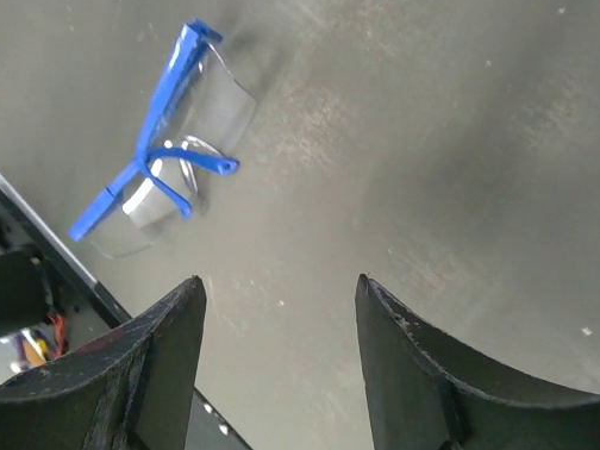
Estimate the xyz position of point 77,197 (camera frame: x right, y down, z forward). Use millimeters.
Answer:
(-163, -21, 337)

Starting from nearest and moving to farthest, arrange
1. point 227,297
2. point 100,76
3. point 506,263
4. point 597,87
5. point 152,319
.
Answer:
point 152,319 → point 597,87 → point 506,263 → point 227,297 → point 100,76

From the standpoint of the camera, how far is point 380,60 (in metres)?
0.199

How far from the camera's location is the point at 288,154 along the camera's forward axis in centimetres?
23.3

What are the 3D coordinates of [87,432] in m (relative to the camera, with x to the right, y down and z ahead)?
(-0.028, 0.027, 0.061)

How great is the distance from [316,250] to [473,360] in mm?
153

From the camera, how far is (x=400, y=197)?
207mm

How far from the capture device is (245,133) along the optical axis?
245 millimetres

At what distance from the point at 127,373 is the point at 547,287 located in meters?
0.163

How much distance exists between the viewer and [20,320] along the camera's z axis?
342mm

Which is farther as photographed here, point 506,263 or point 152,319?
point 506,263

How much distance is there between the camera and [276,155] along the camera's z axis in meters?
0.237

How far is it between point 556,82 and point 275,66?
4.84 inches

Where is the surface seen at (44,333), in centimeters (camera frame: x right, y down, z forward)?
(-21.5, 9.2, 38.5)

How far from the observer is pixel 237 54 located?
0.238 metres

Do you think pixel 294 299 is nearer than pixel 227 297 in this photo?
Yes

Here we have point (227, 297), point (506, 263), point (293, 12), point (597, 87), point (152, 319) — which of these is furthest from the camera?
point (227, 297)

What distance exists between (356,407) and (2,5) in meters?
0.373

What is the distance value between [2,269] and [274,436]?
231 millimetres

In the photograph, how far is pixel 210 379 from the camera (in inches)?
11.84

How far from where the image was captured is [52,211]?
0.360 metres

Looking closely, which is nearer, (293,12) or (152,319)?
(152,319)

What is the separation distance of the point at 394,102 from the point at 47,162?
27.8cm
